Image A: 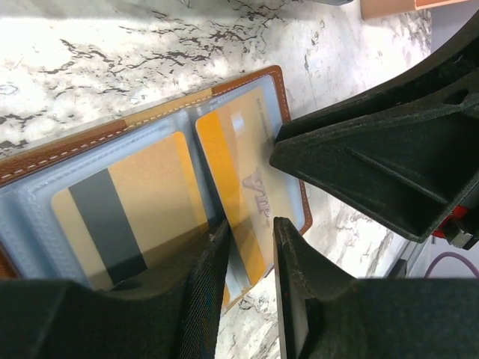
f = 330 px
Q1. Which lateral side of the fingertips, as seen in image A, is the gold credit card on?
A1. Left

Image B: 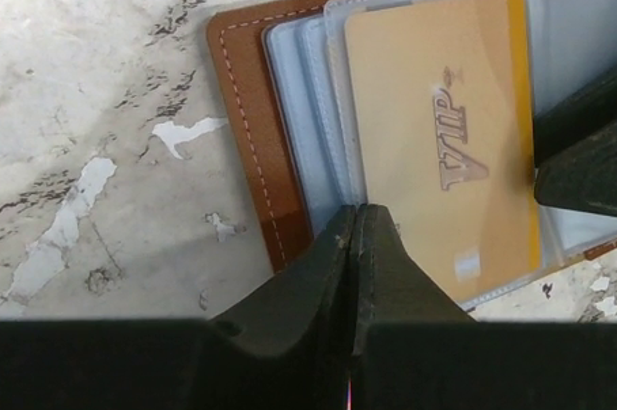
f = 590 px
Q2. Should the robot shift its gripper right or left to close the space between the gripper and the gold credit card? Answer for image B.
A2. Right

